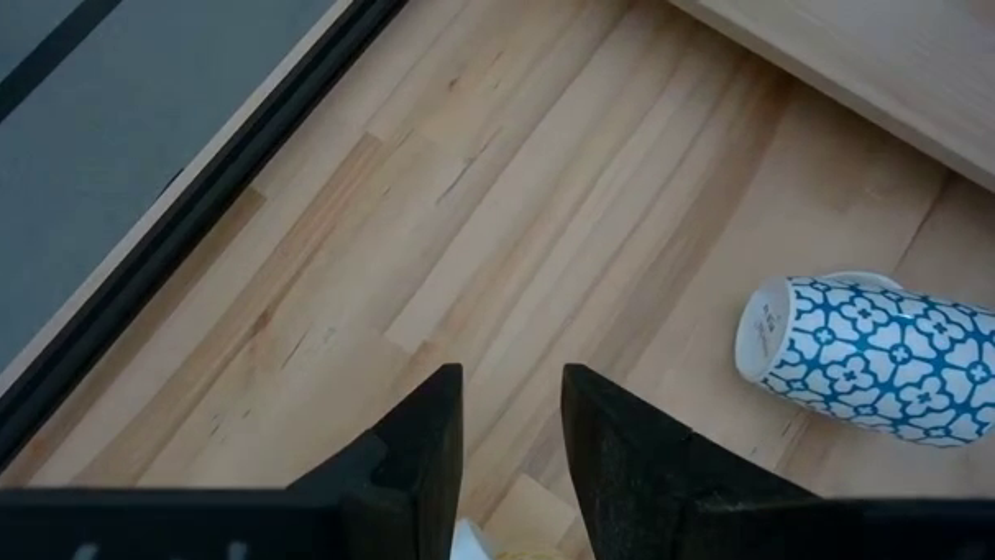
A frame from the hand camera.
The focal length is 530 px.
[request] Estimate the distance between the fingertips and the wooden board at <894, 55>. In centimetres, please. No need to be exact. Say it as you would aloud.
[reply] thirty-nine centimetres
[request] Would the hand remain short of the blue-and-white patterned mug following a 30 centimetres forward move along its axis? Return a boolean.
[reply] false
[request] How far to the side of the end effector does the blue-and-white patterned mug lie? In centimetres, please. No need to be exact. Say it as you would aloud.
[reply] nineteen centimetres to the right
